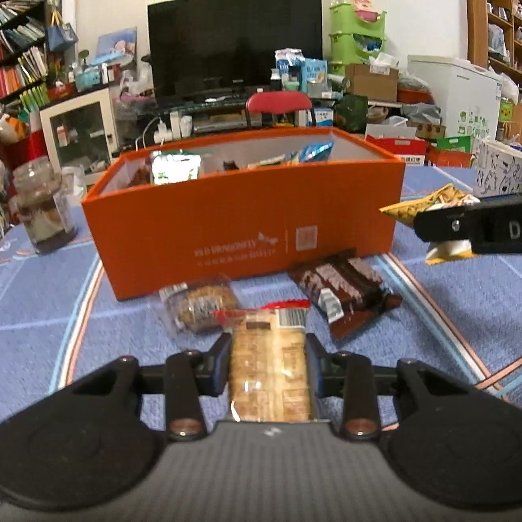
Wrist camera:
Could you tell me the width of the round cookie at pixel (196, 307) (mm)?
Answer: 40 mm
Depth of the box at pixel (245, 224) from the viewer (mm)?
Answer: 244 mm
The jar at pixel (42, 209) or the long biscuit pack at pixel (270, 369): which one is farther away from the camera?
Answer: the jar
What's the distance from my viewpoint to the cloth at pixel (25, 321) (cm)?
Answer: 23.1 cm
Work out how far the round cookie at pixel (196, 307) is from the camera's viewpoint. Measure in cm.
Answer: 21.7 cm
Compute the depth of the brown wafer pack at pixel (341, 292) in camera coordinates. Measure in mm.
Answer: 224 mm
